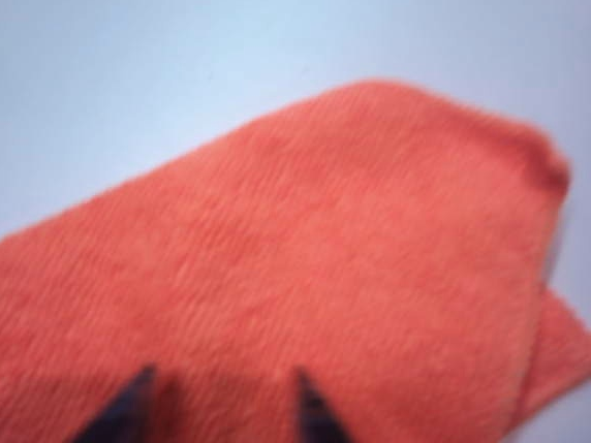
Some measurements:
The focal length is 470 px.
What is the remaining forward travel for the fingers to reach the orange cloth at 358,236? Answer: 37 mm.
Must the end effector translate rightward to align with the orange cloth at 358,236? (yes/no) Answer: Yes.
